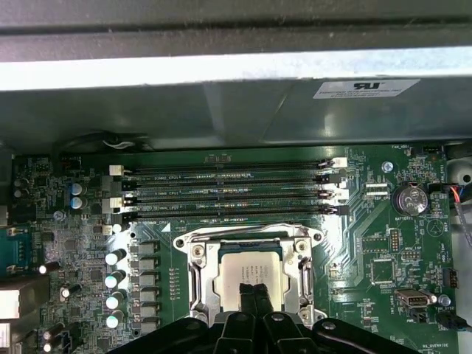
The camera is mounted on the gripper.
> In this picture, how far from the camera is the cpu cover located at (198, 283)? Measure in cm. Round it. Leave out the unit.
19
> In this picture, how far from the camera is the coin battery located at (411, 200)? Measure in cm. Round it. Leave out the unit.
20
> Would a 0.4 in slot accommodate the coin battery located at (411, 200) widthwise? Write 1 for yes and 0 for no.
0
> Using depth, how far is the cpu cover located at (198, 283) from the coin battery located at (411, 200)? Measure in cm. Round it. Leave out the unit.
15
